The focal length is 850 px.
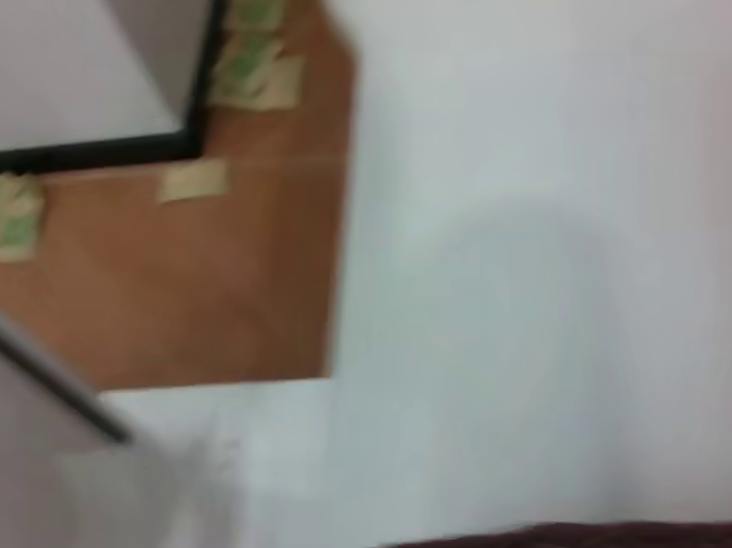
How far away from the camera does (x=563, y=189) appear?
0.348 m

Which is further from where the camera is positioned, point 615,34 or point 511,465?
point 615,34

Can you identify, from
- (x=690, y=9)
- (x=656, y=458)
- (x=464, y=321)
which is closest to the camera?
(x=656, y=458)

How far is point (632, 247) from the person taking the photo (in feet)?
1.076

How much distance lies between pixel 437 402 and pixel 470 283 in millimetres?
51

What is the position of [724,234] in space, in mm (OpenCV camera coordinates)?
(135, -15, 322)

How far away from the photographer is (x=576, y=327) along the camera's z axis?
1.041 ft

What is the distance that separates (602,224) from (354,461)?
0.134 m

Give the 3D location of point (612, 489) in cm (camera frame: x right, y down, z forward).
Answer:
(8.3, 7.3, 28.6)

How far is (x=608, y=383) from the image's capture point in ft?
0.996

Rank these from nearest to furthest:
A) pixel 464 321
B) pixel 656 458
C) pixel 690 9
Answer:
1. pixel 656 458
2. pixel 464 321
3. pixel 690 9

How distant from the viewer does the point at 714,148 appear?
34.1 centimetres

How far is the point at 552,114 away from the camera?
368 mm

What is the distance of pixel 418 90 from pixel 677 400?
18.1cm

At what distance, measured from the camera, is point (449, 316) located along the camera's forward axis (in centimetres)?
33.2

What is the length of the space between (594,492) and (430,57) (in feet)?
0.701

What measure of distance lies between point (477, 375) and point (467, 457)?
0.031 meters

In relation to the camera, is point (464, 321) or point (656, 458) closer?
point (656, 458)

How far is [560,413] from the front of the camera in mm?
302

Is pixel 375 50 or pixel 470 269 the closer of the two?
pixel 470 269

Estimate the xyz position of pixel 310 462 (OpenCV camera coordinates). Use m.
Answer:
(-0.021, 0.071, 0.319)

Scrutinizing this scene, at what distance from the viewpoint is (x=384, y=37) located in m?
0.413

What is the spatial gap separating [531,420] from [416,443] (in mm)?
42
